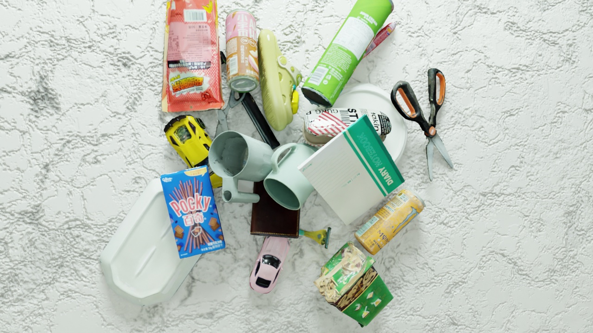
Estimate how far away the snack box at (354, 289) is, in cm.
82.4
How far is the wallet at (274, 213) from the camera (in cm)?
82.3
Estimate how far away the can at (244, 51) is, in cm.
77.3
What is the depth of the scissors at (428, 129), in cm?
84.7
